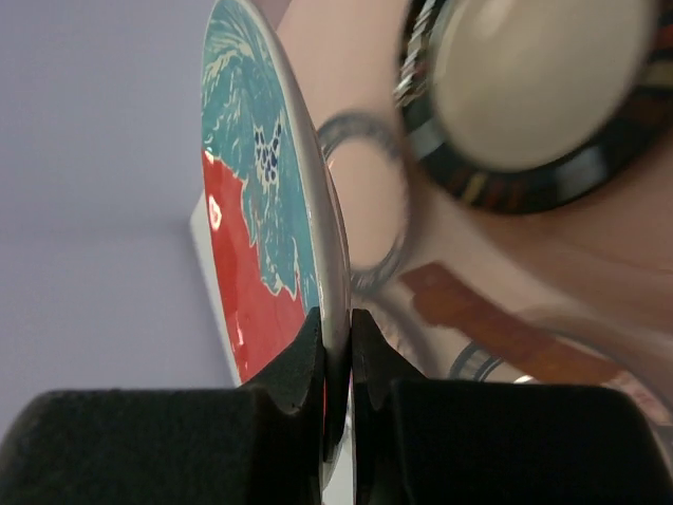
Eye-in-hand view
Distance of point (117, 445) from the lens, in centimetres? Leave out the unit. 3
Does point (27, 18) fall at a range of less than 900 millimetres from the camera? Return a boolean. true
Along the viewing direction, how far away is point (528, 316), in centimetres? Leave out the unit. 32
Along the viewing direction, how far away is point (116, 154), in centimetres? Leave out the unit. 72
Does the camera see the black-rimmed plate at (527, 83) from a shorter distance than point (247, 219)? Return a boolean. false
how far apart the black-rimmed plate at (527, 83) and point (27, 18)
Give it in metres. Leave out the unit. 0.53
